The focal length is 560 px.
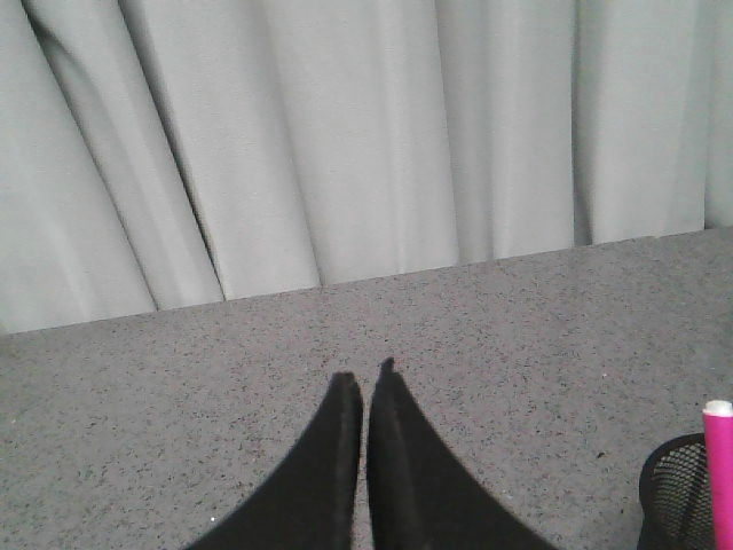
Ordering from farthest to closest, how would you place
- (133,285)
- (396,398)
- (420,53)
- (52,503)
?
(133,285)
(420,53)
(52,503)
(396,398)

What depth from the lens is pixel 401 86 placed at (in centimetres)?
51.6

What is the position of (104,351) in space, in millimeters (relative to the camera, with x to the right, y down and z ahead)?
(-260, 98, 563)

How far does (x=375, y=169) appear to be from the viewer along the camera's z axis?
1.923 feet

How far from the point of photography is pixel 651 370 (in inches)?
18.31

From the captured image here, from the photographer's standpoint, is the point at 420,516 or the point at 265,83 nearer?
the point at 420,516

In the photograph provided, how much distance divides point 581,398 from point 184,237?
15.56 inches

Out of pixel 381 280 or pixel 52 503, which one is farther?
pixel 381 280

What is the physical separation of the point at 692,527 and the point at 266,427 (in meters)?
0.297

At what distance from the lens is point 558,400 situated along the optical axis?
0.447m

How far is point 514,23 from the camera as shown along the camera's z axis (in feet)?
1.665

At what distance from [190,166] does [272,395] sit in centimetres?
22.8

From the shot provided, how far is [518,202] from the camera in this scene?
1.981 feet

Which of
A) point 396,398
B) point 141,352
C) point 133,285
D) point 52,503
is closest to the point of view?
point 396,398

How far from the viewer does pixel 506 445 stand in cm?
41.6

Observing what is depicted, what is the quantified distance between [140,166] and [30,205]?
0.119 metres

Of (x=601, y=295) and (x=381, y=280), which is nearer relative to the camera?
(x=601, y=295)

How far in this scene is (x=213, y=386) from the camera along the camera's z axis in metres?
0.502

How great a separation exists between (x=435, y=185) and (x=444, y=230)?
57 mm

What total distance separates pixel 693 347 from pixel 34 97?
1.993ft

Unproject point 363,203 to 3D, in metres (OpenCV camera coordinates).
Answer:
(-0.004, -0.053, 0.610)

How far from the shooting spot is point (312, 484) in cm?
7.3

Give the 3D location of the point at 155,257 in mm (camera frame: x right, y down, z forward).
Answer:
(-221, 5, 591)
